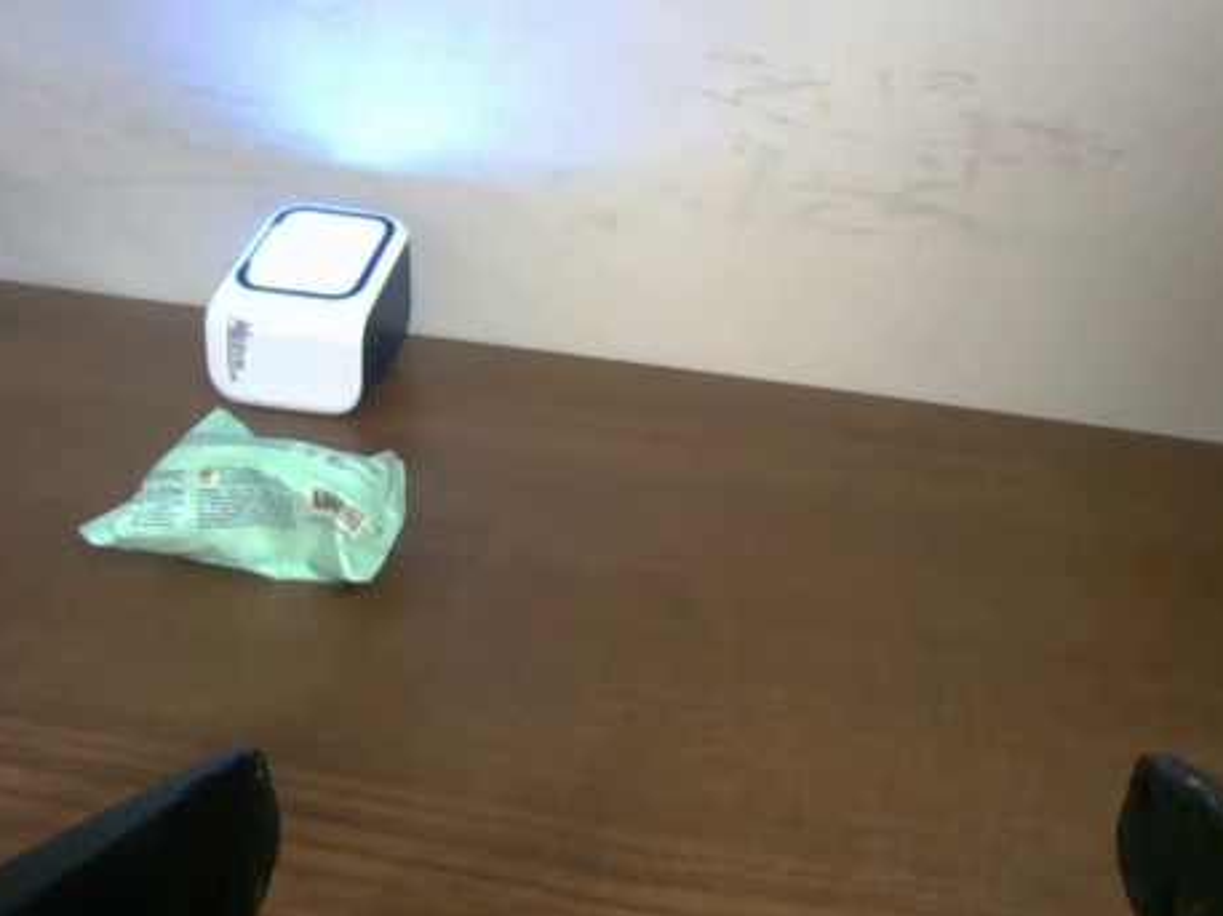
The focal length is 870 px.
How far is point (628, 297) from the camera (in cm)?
60.7
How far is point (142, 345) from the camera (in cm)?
55.8
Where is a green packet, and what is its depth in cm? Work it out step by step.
Position in the image: (279, 508)
Edge pixels: (147, 475), (402, 522)
Size in the image = √((402 - 147)² + (522 - 475)²) = 259 px
Real size ≈ 10.7 cm
Depth = focal length × real size / size in the image = 870 × 10.7 / 259 = 35.9 cm
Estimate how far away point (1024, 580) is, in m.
0.443
